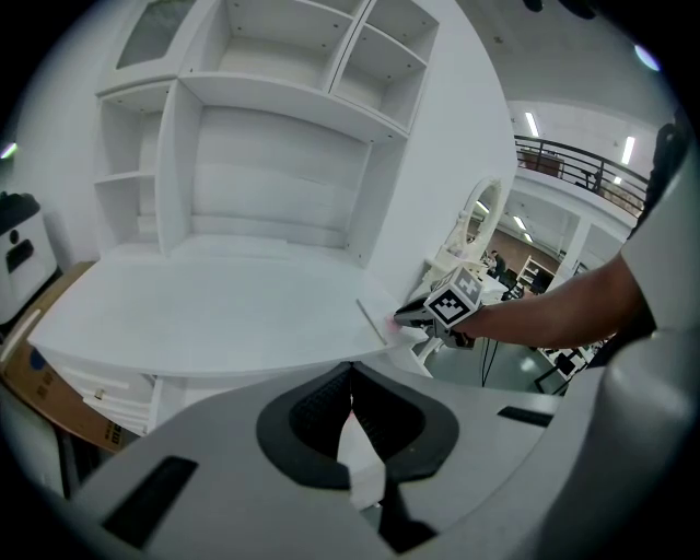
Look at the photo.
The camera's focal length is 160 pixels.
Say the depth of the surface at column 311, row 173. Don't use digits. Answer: sixty centimetres
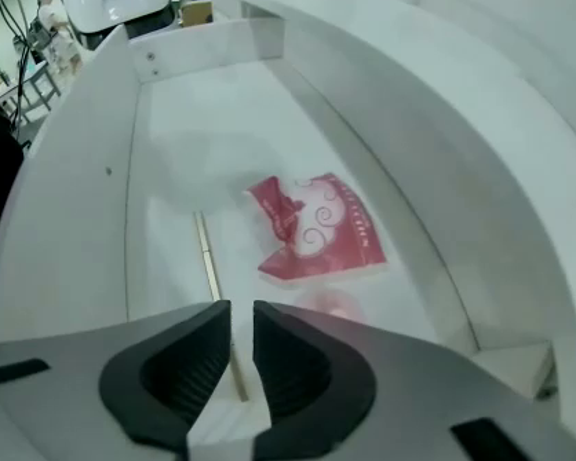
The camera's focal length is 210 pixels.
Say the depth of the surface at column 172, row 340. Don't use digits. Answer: six centimetres
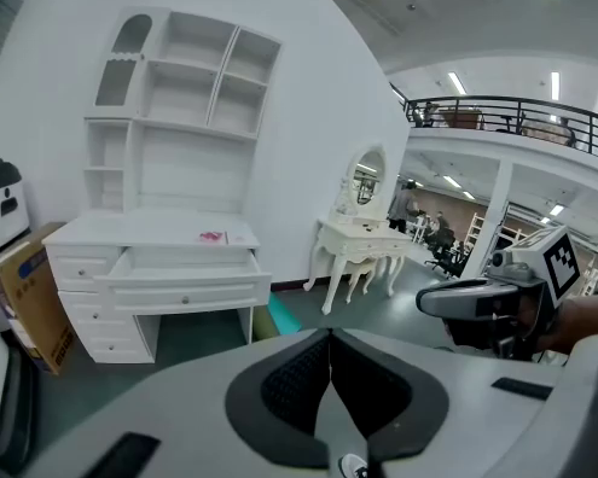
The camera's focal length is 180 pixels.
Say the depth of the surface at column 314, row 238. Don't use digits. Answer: one hundred seventy-eight centimetres
